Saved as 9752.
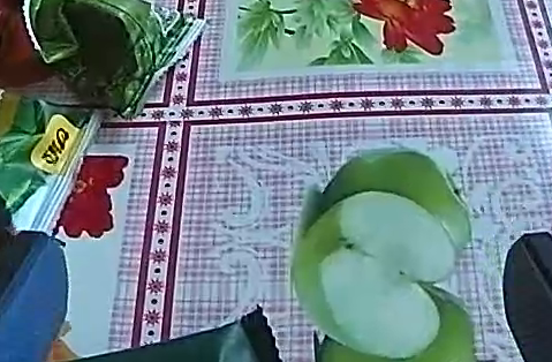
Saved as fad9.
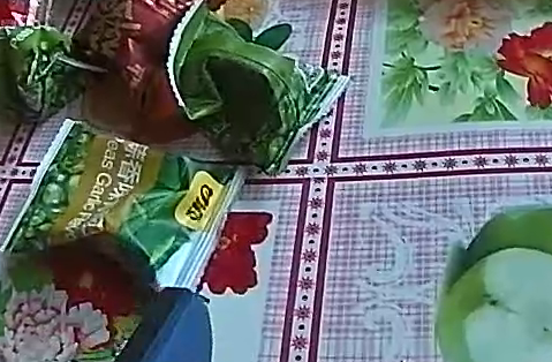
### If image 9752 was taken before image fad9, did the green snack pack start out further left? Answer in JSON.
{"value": "yes"}

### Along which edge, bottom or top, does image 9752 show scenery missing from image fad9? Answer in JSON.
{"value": "bottom"}

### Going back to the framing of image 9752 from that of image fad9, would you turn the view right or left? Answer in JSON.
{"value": "right"}

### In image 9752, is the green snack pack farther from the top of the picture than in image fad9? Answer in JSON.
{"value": "no"}

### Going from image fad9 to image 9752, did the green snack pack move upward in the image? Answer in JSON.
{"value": "yes"}

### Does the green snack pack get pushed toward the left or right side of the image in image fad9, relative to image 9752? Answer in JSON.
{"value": "right"}

